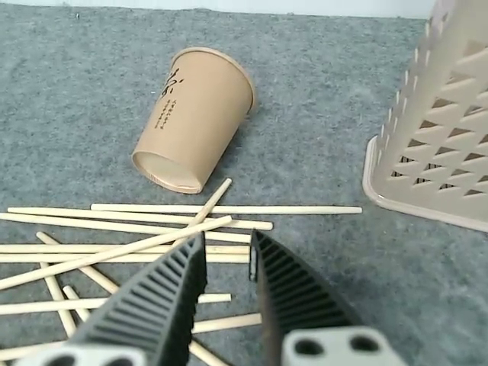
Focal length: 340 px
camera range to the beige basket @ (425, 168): 19.4 cm
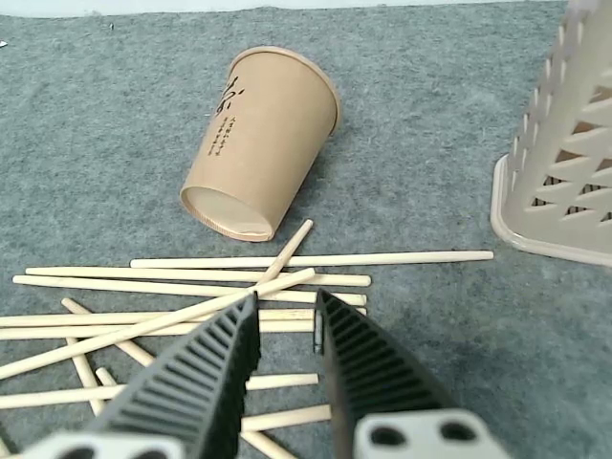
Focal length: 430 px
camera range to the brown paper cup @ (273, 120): 20.9 cm
